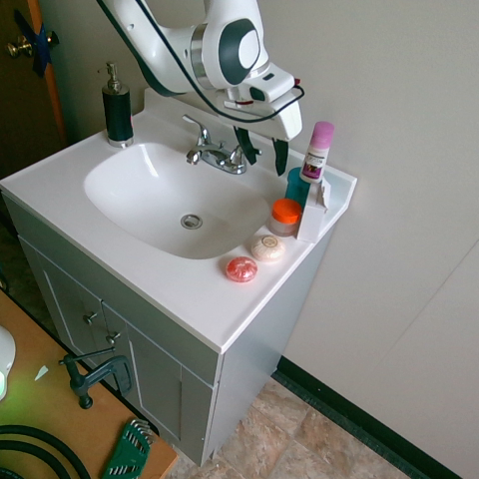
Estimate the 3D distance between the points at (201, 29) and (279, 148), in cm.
26.1
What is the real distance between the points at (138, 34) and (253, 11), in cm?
18.6
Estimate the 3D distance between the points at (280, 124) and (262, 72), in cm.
8.9
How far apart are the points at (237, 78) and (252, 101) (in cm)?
11.1
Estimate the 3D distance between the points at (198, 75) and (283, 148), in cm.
23.8
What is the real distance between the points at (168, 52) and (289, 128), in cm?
23.4
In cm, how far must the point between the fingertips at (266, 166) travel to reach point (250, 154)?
4.4
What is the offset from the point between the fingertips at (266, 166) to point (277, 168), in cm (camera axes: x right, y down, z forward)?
1.4, 1.2, -4.5
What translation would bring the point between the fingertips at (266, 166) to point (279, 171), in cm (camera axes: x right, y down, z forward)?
1.8, 1.8, -4.4
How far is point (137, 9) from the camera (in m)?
0.527
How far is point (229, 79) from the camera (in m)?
0.567
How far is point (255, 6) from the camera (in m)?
0.599
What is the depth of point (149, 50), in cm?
57.7
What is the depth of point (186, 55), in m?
0.565
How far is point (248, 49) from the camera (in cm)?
56.3
